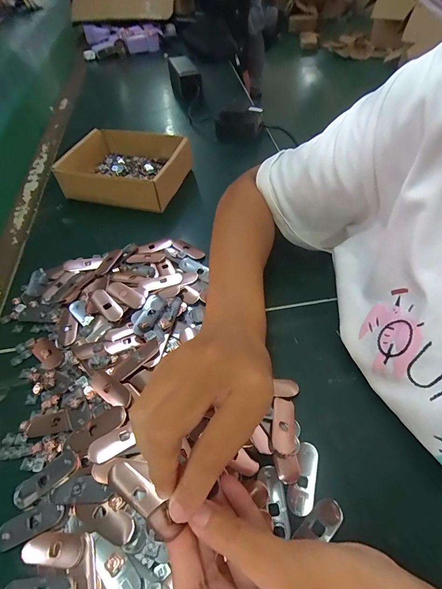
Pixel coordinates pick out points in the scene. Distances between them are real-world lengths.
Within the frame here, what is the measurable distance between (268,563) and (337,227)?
31.2cm

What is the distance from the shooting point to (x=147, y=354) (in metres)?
0.305

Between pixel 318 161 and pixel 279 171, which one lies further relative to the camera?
pixel 279 171

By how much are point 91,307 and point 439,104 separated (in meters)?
0.339

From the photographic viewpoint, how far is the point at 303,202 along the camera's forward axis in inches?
12.73

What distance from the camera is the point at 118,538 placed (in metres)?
0.224

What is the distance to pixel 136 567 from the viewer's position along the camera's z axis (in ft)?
0.717

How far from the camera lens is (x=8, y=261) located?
0.440 meters

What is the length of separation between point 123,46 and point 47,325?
104.8 centimetres

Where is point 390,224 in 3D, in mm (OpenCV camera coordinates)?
(129, -53, 250)

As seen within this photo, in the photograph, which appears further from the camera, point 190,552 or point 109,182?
point 109,182

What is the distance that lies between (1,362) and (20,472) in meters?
0.119

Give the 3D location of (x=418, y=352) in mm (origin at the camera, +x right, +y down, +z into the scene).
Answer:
(147, 43, 244)

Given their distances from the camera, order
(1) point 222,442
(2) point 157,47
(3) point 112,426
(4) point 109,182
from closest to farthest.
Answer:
(1) point 222,442, (3) point 112,426, (4) point 109,182, (2) point 157,47

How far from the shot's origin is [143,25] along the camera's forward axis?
1074 millimetres

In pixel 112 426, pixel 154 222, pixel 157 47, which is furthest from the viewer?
pixel 157 47

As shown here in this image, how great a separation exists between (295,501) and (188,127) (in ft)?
2.145

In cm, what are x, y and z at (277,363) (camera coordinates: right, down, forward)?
(5.4, 6.6, 31.3)

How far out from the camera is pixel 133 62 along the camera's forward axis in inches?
41.06

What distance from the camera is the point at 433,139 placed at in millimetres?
207

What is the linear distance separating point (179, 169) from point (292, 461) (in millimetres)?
419

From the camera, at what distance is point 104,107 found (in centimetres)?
100.9

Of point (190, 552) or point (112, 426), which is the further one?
point (112, 426)
